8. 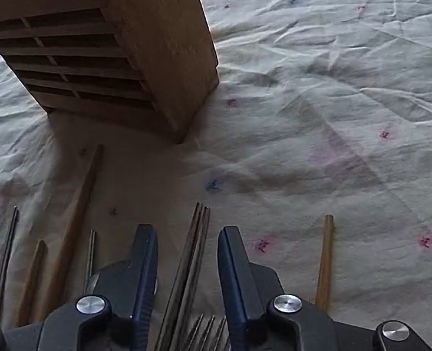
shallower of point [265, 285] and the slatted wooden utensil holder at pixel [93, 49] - point [265, 285]
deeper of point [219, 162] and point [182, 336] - point [219, 162]
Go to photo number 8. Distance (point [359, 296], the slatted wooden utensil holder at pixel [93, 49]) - 17.3 cm
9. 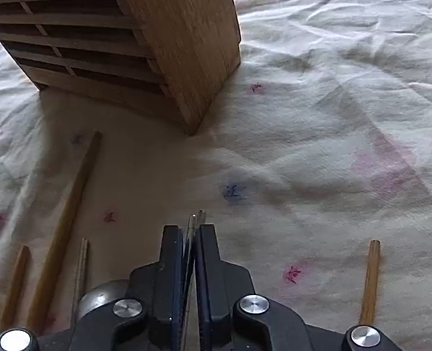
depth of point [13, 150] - 20.5 cm
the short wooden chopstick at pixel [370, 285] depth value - 12.0 cm
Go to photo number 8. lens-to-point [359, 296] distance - 13.8 cm
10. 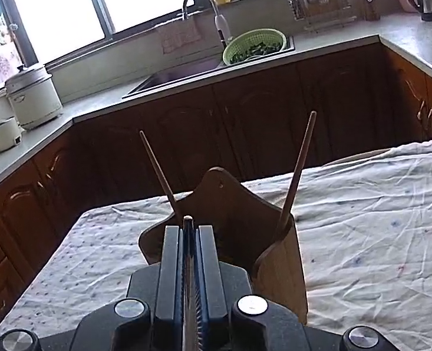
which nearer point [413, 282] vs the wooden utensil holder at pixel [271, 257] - the wooden utensil holder at pixel [271, 257]
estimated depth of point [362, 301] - 36.3 cm
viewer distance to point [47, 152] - 145.1 cm
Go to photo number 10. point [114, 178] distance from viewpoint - 175.9 cm
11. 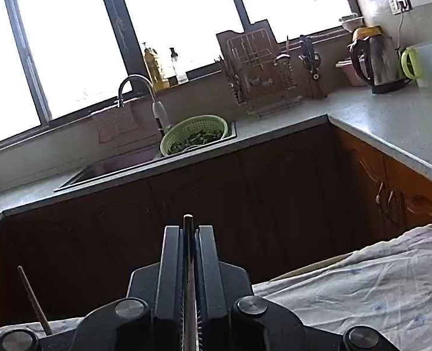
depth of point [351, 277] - 46.3 cm
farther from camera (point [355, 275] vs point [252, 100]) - point [252, 100]
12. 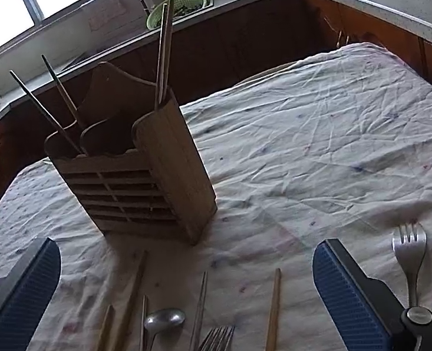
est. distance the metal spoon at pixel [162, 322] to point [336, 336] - 14.2 cm
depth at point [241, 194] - 39.7 cm
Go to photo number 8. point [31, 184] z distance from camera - 22.7 cm
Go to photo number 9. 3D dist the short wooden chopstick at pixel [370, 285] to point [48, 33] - 18.3 cm
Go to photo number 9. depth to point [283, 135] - 16.3 cm
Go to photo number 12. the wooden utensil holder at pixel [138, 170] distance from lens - 32.2 cm
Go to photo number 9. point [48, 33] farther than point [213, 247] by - 5.0 cm
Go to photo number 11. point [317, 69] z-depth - 154.6 cm
